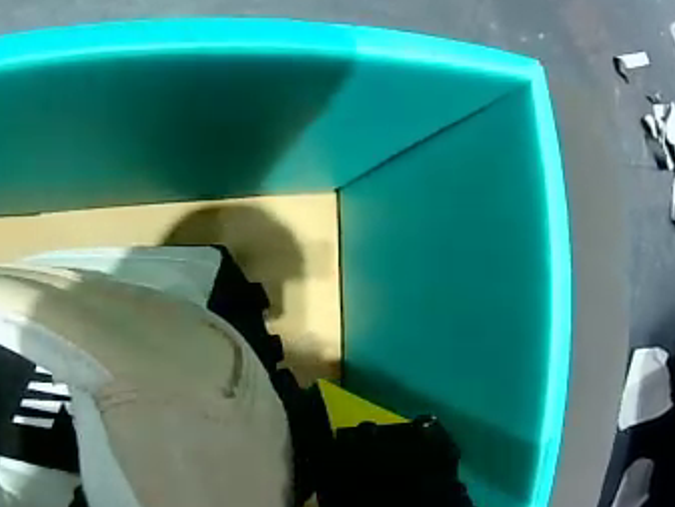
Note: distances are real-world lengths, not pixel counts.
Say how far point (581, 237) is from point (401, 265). Approximately 21.4 cm
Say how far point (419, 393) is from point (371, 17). Approximately 20.9 cm
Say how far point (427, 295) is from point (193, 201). Approximately 11.2 cm
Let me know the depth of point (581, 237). Approximately 28.7 cm
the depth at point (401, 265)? Approximately 15.1 cm
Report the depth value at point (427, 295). Approximately 13.5 cm
